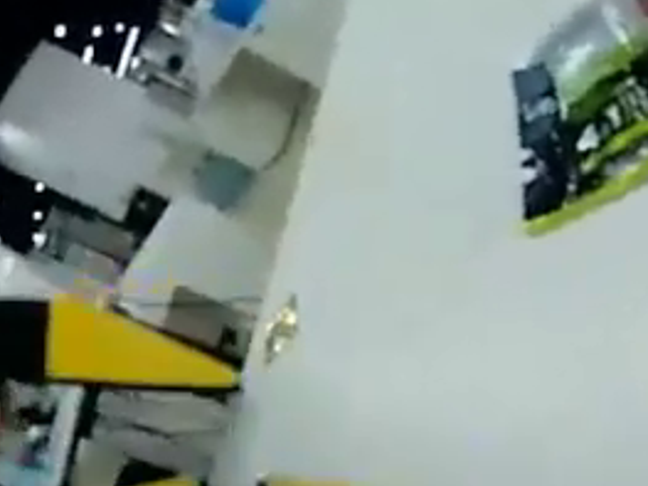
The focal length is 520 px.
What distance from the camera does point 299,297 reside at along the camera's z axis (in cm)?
55.5

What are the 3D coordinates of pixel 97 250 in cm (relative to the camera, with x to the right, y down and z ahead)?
(-240.8, 7.6, 513.7)

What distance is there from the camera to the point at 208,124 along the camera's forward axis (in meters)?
3.641

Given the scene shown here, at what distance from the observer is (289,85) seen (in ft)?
12.705

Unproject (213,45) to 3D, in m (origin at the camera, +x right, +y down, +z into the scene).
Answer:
(-0.698, -1.312, 3.184)

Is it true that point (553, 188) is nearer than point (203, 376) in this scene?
No

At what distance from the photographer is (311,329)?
1.618 feet

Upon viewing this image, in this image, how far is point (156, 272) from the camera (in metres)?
1.986

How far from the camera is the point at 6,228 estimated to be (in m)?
5.000

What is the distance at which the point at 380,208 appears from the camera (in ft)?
1.554

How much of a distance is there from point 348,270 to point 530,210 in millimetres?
220

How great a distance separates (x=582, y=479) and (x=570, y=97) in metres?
0.218

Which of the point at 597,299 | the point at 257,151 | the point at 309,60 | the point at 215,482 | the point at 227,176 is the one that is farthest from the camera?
the point at 227,176

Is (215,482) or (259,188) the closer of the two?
(215,482)

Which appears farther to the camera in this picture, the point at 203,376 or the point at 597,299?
the point at 597,299

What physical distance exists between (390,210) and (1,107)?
480.5cm

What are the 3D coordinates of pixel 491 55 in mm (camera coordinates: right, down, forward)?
(146, -155, 400)

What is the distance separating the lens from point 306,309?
526 millimetres

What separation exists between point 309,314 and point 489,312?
0.250 meters

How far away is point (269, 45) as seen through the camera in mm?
2882

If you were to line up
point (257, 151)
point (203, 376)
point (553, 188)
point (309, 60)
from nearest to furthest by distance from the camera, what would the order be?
point (203, 376)
point (553, 188)
point (309, 60)
point (257, 151)

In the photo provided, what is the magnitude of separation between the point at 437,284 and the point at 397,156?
0.580ft

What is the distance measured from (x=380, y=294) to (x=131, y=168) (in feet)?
14.516
